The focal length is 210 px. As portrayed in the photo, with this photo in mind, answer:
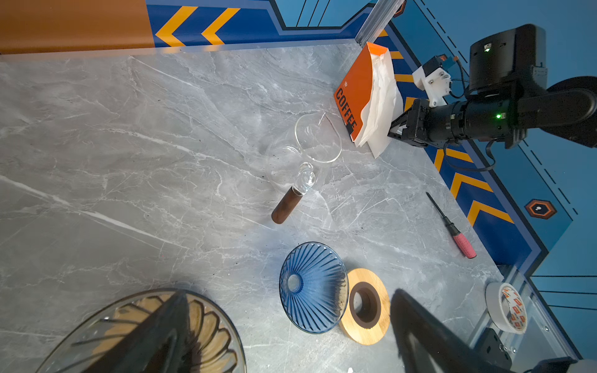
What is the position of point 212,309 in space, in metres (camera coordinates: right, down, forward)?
(-0.053, 0.079, 0.140)

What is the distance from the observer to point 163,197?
0.300 meters

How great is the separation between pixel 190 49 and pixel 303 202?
35.8 cm

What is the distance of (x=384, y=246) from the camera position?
413mm

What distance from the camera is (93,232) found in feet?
0.850

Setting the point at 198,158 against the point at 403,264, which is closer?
the point at 198,158

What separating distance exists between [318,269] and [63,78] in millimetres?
454

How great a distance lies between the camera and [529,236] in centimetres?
50.7

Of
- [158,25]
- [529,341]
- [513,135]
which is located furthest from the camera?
[529,341]

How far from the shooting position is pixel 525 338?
46.9cm

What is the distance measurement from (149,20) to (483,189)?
0.825 metres

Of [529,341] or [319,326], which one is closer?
[319,326]

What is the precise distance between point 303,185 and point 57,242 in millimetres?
296

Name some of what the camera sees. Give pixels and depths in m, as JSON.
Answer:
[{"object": "tape roll", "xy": [507, 307], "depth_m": 0.461}, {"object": "orange filter pack", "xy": [355, 93], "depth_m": 0.438}, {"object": "white coffee filter", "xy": [381, 106], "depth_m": 0.414}]

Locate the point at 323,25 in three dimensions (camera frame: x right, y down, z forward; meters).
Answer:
(0.087, -0.397, 0.566)

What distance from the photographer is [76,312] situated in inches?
9.07

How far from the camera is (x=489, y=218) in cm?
56.0

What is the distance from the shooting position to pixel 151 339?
6.7 cm
